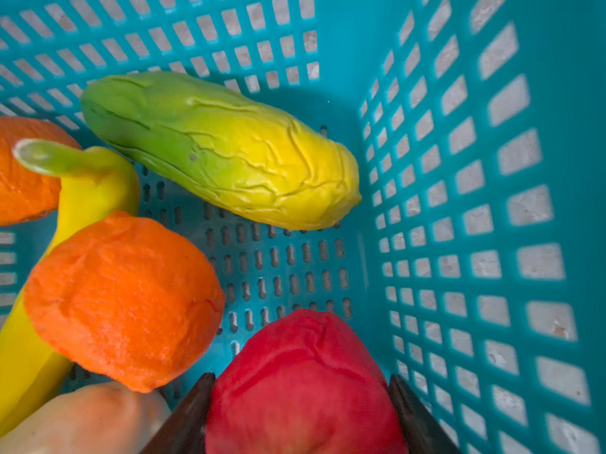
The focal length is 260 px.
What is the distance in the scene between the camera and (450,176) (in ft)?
0.243

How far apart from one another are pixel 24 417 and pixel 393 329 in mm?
178

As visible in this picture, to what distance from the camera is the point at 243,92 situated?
138 mm

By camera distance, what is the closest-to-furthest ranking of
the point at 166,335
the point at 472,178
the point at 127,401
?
the point at 472,178 < the point at 166,335 < the point at 127,401

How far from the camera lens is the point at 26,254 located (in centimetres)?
15.2

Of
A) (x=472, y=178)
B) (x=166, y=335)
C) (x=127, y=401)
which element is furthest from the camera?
(x=127, y=401)

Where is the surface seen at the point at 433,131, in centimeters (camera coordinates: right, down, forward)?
(4.1, -2.7, 8.0)

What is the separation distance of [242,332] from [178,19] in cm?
13.8

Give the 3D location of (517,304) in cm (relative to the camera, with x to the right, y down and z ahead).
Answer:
(4.9, 1.7, 5.6)

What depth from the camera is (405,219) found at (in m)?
0.101

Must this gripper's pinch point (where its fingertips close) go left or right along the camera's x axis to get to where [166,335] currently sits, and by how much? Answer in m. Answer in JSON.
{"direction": "left", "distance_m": 0.048}

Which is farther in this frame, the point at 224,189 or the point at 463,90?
the point at 224,189

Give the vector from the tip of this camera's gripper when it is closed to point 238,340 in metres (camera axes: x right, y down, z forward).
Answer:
(-0.036, 0.004, 0.049)

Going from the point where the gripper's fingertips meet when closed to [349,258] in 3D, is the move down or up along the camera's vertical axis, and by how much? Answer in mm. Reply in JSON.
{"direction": "up", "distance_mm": 39}

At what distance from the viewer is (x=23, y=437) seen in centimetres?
9.4

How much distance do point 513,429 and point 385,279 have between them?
0.069 m

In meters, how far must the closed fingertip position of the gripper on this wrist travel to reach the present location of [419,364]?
0.049

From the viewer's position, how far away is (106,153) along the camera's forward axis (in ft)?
0.368

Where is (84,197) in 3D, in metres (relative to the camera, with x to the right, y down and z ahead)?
(-0.094, -0.012, 0.111)

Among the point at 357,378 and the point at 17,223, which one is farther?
the point at 17,223

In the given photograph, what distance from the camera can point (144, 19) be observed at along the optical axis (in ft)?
0.347

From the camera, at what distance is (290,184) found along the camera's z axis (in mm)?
98

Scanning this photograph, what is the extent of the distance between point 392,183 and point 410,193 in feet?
0.047

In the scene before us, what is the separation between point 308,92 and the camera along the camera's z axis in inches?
5.50

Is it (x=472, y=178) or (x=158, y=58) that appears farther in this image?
(x=158, y=58)
